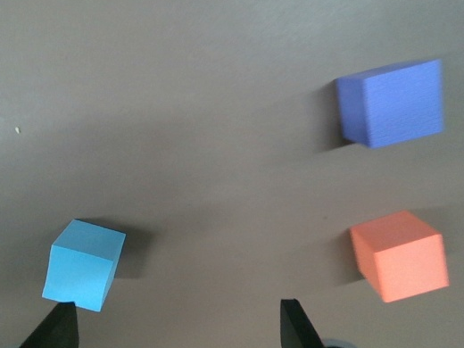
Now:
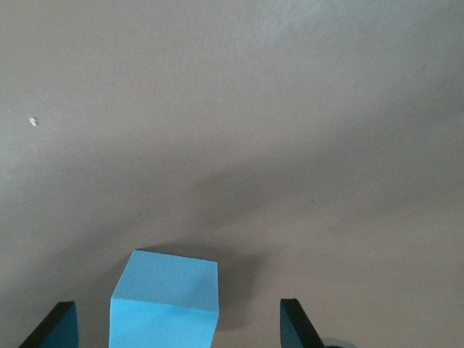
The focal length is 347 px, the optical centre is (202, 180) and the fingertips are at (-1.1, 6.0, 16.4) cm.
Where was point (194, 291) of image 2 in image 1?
[105, 248]
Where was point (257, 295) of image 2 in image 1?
[149, 258]
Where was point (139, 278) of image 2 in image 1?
[72, 236]
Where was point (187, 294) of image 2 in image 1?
[100, 249]
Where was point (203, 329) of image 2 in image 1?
[104, 270]
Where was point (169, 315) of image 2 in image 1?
[87, 260]
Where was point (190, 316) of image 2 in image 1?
[99, 262]
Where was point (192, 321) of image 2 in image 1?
[99, 265]
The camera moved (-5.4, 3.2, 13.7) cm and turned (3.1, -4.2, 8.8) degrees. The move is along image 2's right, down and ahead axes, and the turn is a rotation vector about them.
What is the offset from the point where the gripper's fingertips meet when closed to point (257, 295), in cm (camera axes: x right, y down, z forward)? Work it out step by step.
Same point in image 1: (149, 258)
Lens distortion: small
Corrected for the turn = (149, 258) rotated by (-3.1, 4.2, -8.8) degrees = (188, 283)
Parallax in x = 188 - 257 = -69 px
Pixels from centre = 188 - 202 = -14 px
Depth = (focal length * move right - pixels from centre * move ahead) / parallax = (347 * (-5.4) - (-14) * 13.7) / (-69) = (-1873.8 - (-191.8)) / (-69) = -1682 / (-69) = 24.4 cm
Right of the camera = (x - centre x) * depth / focal length = (257 - 202) * 24.4 / 347 = 3.9 cm
Down from the camera = (y - centre y) * depth / focal length = (295 - 180) * 24.4 / 347 = 8.1 cm
From the fingertips = (right, down, depth) - fingertips = (3.9, 8.1, 24.4) - (-1.1, 6.0, 16.4) = (5.0, 2.1, 8.0) cm
Between the fingers? no
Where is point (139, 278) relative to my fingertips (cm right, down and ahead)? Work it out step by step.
Same point in image 1: (72, 236)
Lens distortion: small
Corrected for the turn = (72, 236) rotated by (-3.1, 4.2, -8.8) degrees = (110, 271)
Parallax in x = 110 - 139 = -29 px
Pixels from centre = 110 - 202 = -92 px
Depth = (focal length * move right - pixels from centre * move ahead) / parallax = (347 * (-5.4) - (-92) * 13.7) / (-29) = (-1873.8 - (-1260.4)) / (-29) = -613.4 / (-29) = 21.2 cm
Right of the camera = (x - centre x) * depth / focal length = (139 - 202) * 21.2 / 347 = -3.8 cm
Down from the camera = (y - centre y) * depth / focal length = (278 - 180) * 21.2 / 347 = 6.0 cm
From the fingertips = (right, down, depth) - fingertips = (-3.8, 6.0, 21.2) - (-1.1, 6.0, 16.4) = (-2.7, 0.0, 4.8) cm
Between the fingers? no
